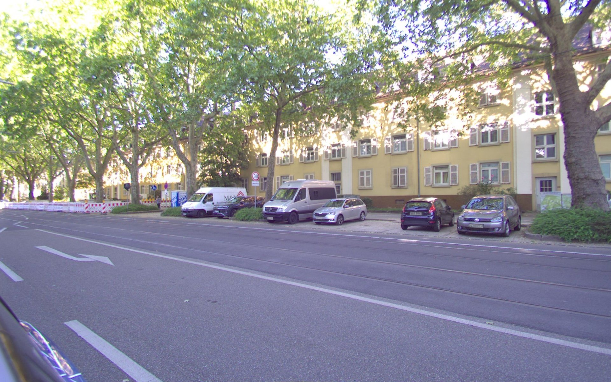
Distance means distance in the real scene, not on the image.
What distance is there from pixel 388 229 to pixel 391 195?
44.9 ft

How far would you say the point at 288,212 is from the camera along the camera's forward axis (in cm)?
1808

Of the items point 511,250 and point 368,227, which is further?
point 368,227

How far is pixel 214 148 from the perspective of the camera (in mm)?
39654

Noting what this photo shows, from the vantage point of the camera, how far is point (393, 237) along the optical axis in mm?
11454

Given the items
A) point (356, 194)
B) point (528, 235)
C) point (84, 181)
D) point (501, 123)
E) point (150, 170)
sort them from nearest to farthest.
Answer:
point (528, 235) → point (501, 123) → point (356, 194) → point (150, 170) → point (84, 181)

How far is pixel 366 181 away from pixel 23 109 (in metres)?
32.6

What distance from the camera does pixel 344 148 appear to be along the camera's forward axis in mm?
31473

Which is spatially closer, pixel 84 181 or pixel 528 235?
pixel 528 235

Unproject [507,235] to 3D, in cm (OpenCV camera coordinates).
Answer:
(774, 164, 1187)

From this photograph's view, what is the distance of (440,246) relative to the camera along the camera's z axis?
9221 millimetres

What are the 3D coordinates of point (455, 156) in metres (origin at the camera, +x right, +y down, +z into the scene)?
(12.31, -2.58, 25.30)

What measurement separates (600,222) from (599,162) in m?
2.39

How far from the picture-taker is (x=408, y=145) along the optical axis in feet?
90.7

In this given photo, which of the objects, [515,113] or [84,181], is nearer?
[515,113]

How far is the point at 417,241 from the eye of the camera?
1027cm

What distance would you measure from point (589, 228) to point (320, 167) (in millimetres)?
24529

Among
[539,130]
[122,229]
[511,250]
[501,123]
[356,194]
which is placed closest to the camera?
[511,250]

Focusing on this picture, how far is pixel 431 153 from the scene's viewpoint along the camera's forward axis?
26.4 metres

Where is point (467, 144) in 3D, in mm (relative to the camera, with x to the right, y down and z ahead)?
(13014, -3427, 24748)

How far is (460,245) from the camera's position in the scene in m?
9.14

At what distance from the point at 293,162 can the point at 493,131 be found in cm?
1943

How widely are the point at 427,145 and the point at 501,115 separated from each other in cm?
555
